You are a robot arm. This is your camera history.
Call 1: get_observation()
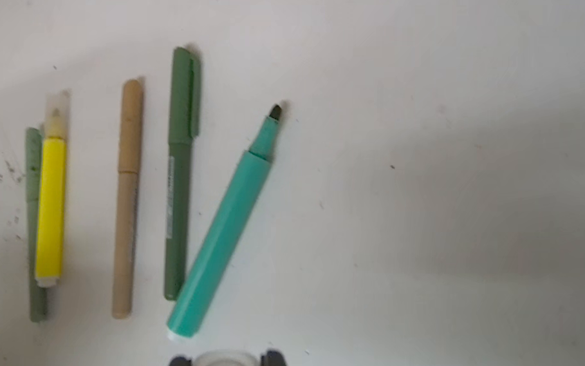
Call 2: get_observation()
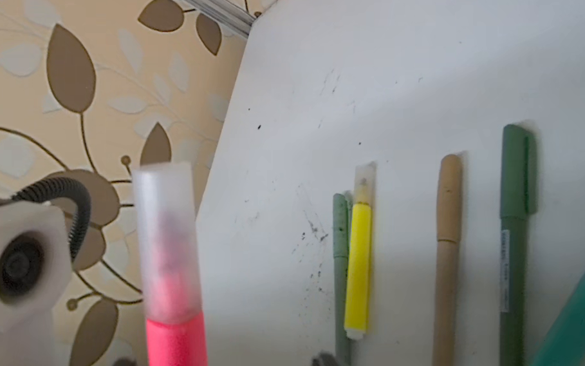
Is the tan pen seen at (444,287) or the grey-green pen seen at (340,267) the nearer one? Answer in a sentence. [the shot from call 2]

It's the tan pen.

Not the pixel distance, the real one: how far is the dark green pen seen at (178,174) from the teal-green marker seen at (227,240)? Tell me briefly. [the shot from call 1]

Somewhere around 50 mm.

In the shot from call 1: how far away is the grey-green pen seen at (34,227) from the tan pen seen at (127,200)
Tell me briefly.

Straight line: 92 mm.

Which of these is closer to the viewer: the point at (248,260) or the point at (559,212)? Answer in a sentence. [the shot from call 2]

The point at (559,212) is closest.

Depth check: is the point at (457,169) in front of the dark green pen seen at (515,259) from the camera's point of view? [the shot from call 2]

no

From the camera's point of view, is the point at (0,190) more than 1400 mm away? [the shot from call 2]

no

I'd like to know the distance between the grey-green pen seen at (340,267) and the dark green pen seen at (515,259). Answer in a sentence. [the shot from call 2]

It comes to 139 mm.

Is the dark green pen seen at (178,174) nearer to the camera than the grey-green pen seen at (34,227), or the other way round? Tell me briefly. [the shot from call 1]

the dark green pen

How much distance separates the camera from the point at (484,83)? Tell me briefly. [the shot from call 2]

Close to 340 mm.

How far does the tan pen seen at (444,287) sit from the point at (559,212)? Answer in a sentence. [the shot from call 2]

I'd say 78 mm.

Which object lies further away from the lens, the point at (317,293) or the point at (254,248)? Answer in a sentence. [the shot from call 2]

The point at (254,248) is the farther one.

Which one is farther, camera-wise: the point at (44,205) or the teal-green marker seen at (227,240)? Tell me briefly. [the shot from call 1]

Probably the point at (44,205).

